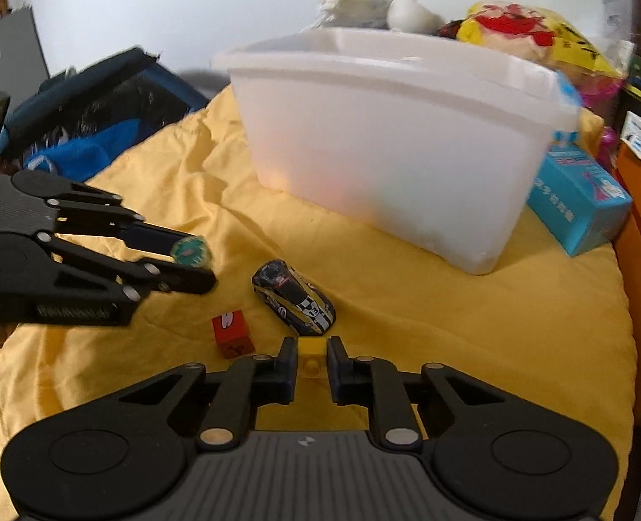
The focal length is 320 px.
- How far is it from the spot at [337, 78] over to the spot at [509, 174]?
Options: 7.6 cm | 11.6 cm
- 11.6 cm
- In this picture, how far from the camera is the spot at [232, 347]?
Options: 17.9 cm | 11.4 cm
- 17.9 cm
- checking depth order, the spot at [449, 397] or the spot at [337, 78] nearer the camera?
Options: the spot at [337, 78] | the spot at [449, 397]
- the spot at [449, 397]
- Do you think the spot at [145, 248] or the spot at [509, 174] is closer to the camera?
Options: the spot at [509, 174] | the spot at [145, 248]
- the spot at [509, 174]
